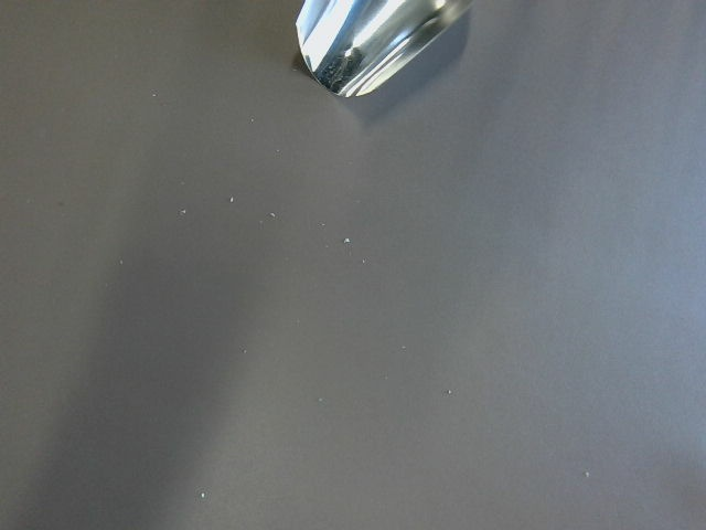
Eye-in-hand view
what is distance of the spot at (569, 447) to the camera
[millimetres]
354 millimetres

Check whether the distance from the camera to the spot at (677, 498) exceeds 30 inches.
no

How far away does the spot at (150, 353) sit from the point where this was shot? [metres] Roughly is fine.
0.34 metres

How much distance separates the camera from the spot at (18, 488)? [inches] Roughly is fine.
13 inches

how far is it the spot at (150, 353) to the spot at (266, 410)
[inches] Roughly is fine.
3 inches

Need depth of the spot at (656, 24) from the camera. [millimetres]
378 millimetres

